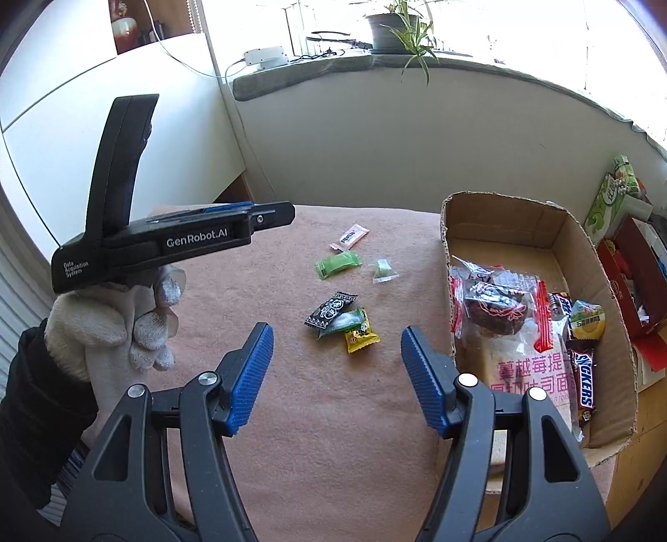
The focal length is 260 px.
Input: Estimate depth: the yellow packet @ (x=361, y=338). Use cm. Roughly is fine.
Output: 21
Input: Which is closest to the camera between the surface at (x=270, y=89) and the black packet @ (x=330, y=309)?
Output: black packet @ (x=330, y=309)
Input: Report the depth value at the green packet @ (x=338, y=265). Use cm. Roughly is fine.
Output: 28
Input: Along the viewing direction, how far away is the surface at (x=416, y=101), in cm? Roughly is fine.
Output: 51
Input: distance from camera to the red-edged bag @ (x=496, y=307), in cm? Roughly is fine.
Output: 14
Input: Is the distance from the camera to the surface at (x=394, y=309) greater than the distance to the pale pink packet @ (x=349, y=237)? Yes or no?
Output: no
